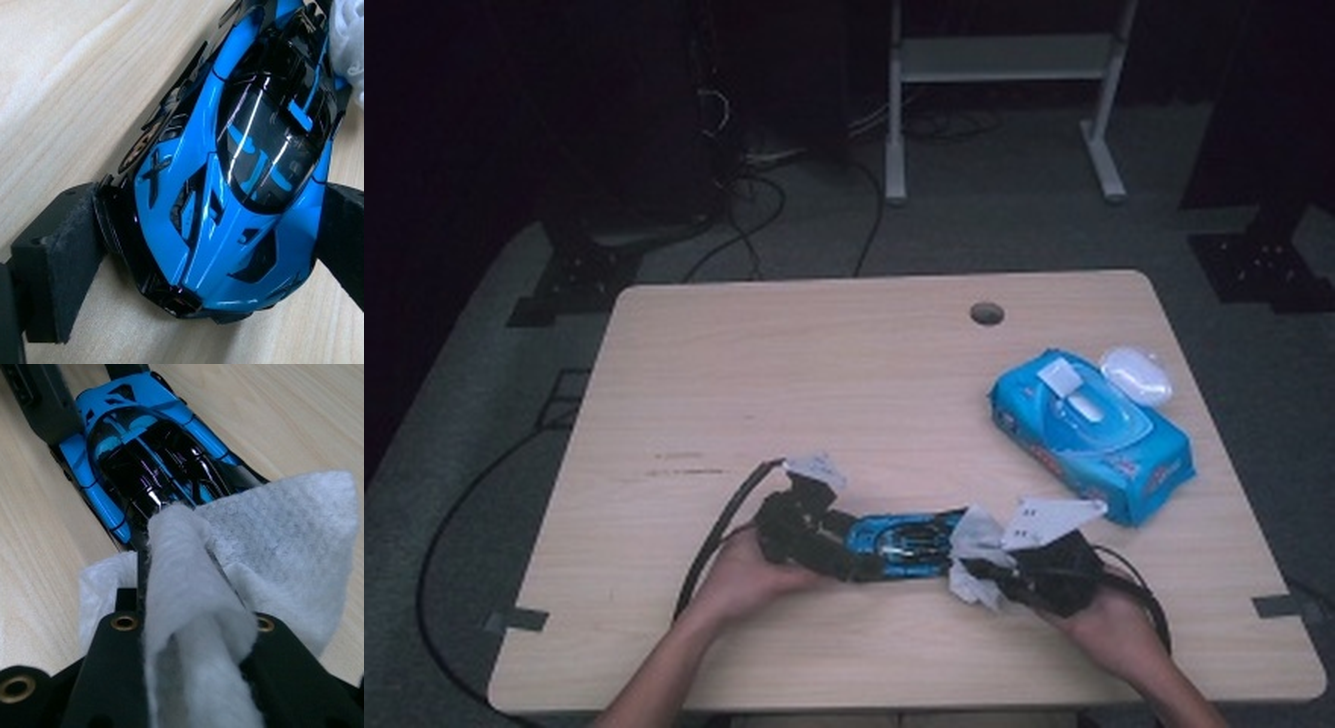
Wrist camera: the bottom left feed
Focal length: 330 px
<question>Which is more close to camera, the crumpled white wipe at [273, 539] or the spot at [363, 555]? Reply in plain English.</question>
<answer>That would be the crumpled white wipe at [273, 539].</answer>
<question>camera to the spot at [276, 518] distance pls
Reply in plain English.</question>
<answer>That's 4.2 inches.</answer>
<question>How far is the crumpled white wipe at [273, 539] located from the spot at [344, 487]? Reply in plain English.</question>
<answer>Close to 0.9 inches.</answer>
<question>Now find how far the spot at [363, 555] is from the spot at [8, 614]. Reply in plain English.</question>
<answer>I get 6.5 inches.</answer>
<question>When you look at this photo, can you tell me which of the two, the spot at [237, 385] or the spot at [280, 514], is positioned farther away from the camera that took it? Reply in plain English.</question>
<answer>It's the spot at [237, 385].</answer>
